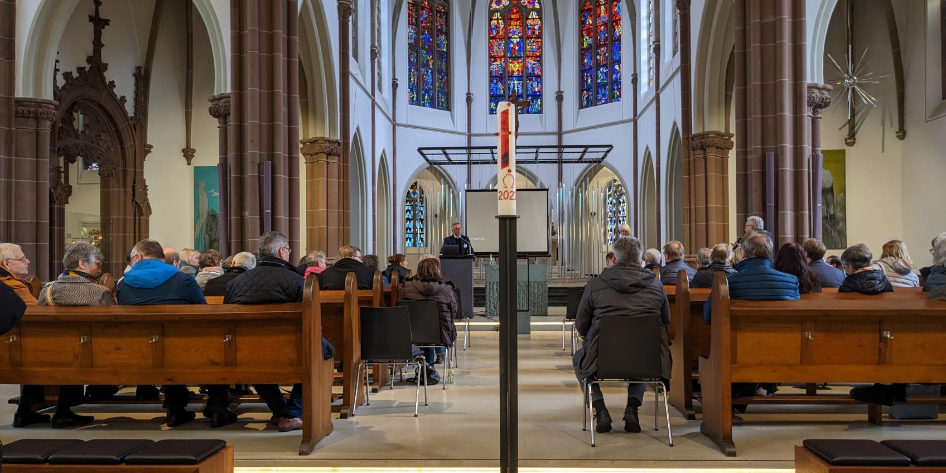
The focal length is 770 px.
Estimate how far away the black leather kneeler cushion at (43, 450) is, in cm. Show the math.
Edge pixels: (4, 444), (76, 444)
Physical span: about 28.9 cm
Span in the image = 76 - 4 = 72 px
Distance = focal length * physical span / span in the image = 770 * 28.9 / 72 = 309.1 cm
